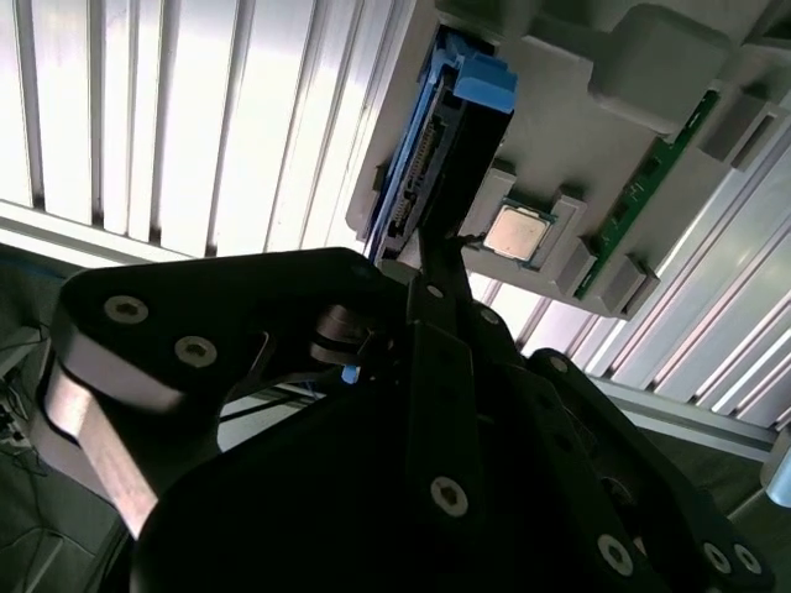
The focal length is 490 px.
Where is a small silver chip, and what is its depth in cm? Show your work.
Location: (514, 235)
Opposite edges: (504, 255), (529, 210)
Span in the image = sqrt((529 - 504)**2 + (255 - 210)**2) = 51 px
Actual span ~ 3.2 cm
Depth = focal length * actual span / span in the image = 490 * 3.2 / 51 = 30.7 cm
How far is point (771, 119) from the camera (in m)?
0.251
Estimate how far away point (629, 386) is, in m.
0.390
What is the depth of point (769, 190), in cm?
29.9
